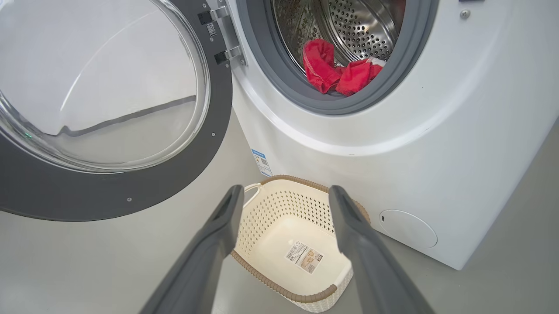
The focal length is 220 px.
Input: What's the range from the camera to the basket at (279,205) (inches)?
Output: Looks like 22.8 inches.
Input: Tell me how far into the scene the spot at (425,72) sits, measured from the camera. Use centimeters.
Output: 25.5 centimeters.
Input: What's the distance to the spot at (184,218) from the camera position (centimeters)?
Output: Roughly 67.9 centimeters from the viewpoint.
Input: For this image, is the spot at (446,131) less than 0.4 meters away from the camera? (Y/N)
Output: Y
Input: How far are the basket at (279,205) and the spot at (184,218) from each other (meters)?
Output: It comes to 0.324 meters.
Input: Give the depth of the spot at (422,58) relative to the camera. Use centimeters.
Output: Depth: 25.0 centimeters.
